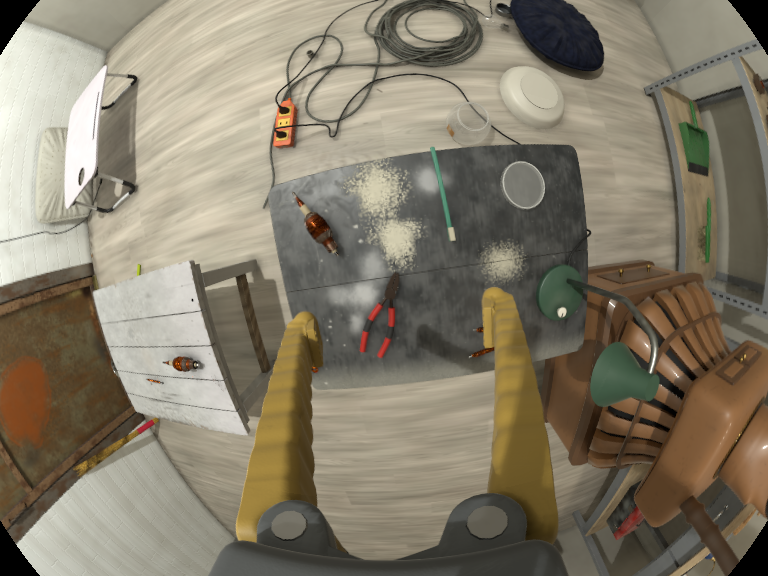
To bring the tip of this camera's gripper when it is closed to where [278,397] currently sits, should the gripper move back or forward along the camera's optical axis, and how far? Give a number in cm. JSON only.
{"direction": "back", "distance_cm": 12.2}

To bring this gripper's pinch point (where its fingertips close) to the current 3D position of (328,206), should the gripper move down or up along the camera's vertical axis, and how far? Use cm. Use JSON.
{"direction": "up", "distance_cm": 18.7}

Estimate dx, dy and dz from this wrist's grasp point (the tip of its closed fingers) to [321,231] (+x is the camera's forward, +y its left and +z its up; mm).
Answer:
(242, 127, 132)

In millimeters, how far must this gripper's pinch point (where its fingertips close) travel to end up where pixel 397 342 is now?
330

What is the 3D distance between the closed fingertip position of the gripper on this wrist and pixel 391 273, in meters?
0.29

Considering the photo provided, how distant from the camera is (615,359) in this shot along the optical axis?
27.4cm

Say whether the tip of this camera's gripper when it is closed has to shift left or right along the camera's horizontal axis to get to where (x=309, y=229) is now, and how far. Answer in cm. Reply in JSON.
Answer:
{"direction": "left", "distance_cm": 15.1}

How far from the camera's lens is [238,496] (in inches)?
46.63

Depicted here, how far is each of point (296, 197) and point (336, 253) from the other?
135 mm

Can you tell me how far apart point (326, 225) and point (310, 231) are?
0.03 metres

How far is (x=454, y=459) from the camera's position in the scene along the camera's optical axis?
38.14 inches

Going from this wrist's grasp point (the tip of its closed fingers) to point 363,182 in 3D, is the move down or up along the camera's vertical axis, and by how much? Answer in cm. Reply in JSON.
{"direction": "up", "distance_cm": 22.9}

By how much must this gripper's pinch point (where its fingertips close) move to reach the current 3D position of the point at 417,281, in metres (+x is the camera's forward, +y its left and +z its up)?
(0.289, -0.051, 0.042)

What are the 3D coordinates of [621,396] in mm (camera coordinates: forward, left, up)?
(253, -332, -152)

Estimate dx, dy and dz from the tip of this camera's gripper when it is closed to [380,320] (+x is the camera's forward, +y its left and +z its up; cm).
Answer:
(31.1, 2.1, -3.6)

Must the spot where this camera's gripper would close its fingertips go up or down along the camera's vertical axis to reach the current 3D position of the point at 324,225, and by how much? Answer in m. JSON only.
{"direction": "up", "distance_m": 0.143}

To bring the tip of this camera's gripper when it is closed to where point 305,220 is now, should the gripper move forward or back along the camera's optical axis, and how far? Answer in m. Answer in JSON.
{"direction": "forward", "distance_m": 0.244}

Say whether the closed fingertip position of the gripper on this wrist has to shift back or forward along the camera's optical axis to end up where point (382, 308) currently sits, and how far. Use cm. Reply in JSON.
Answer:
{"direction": "forward", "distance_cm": 30.5}

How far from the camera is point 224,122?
730 mm

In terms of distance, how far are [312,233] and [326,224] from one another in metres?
0.03
